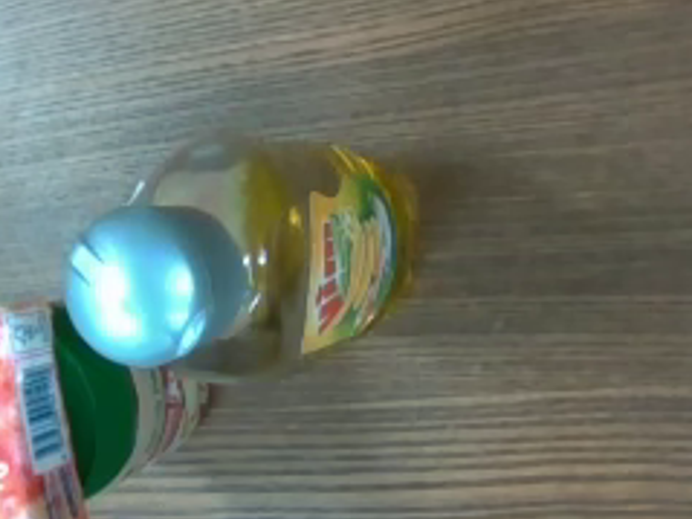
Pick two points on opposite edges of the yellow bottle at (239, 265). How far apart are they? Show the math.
True span ≈ 5.6 cm
Opposite edges: (229, 377), (251, 140)
Span in the image = √((251 - 229)² + (377 - 140)²) = 238 px
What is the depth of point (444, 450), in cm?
32.3
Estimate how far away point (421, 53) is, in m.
0.317
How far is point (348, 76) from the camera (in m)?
0.327
